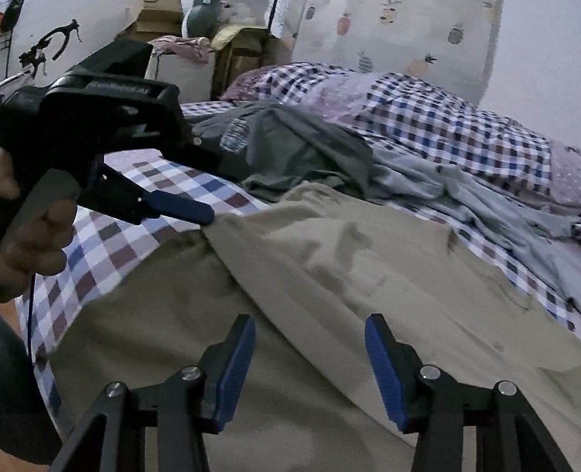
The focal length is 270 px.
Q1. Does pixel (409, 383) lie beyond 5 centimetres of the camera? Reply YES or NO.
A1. YES

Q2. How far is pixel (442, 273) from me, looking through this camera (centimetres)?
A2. I'd say 27.4 centimetres.

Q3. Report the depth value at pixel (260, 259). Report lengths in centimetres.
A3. Roughly 19.5 centimetres from the viewpoint.

